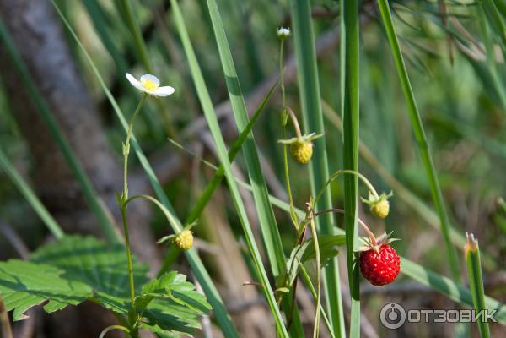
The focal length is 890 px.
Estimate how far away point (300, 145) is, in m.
0.267
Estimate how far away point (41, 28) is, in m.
0.453
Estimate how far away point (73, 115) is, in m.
0.453
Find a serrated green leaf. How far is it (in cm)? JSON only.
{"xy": [94, 268], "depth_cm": 35.2}
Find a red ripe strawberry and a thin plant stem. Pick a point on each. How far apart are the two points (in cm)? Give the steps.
Red ripe strawberry: at (379, 261), depth ≈ 26.6 cm
Thin plant stem: at (125, 205), depth ≈ 26.4 cm
Offset in the image plane ≈ 7.8 cm
Depth offset = 26.6 − 26.4 = 0.2 cm
Straight-line distance = √(offset in the image plane² + depth offset²) = √(7.8² + 0.2²) = 7.8 cm
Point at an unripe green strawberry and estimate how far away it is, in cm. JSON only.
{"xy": [379, 204], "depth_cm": 26.6}
